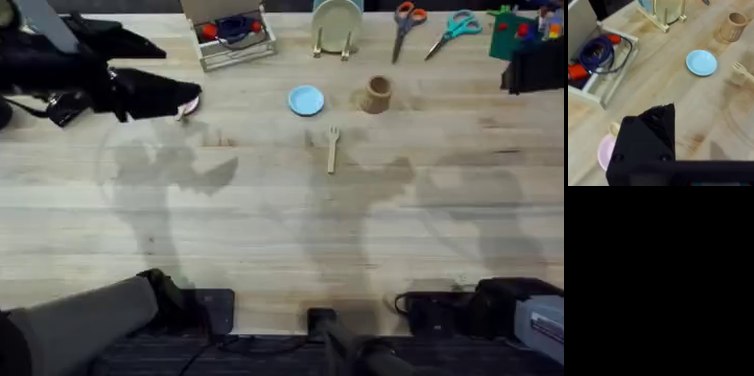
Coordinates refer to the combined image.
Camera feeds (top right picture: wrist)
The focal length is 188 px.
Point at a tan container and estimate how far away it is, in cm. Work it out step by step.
Pixel: (733, 27)
Edges: (724, 22), (742, 32)
Span in pixels = √((742 - 724)² + (32 - 22)²) = 21 px
Actual span ≈ 5.6 cm
Depth = focal length × actual span / span in pixels = 188 × 5.6 / 21 = 50.1 cm
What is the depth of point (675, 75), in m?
0.46
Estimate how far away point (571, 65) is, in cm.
39.4
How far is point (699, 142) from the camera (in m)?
0.39
